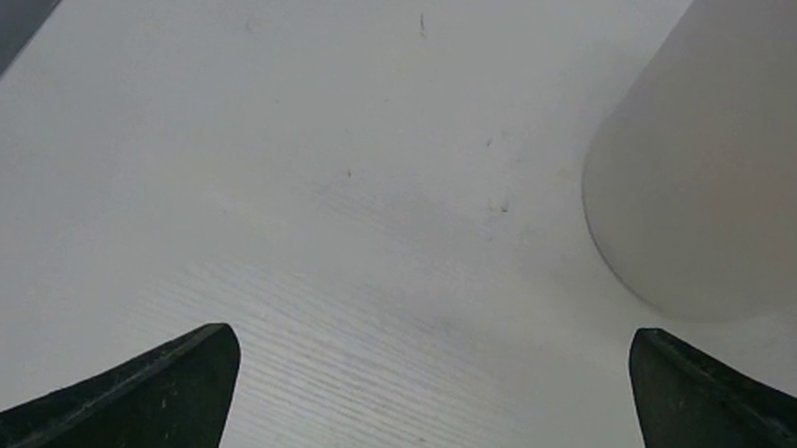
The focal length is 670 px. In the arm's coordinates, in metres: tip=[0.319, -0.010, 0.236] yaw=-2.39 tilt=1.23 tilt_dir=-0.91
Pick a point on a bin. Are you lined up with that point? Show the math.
Bin: pixel (741, 151)
Going straight down, the gripper lands at: (351, 427)
Offset right in the image: about 0.129 m
Offset up in the image: about 0.093 m
Image right, in the arm's axes = (cos(yaw), sin(yaw)) = (cos(-2.39), sin(-2.39)) = (-0.731, -0.683)
Image up, in the arm's axes = (-sin(yaw), cos(yaw)) = (0.683, -0.731)
Move = offset right * image right + offset up * image up = 0.129 * (-0.731, -0.683) + 0.093 * (0.683, -0.731) = (-0.031, -0.156) m
Target = tip + move = (0.319, -0.010) + (-0.031, -0.156) = (0.288, -0.166) m
Length of the move = sqrt((-0.031)^2 + (-0.156)^2) = 0.159 m
Lined up (within 0.02 m)? 0.159 >= 0.02, so no
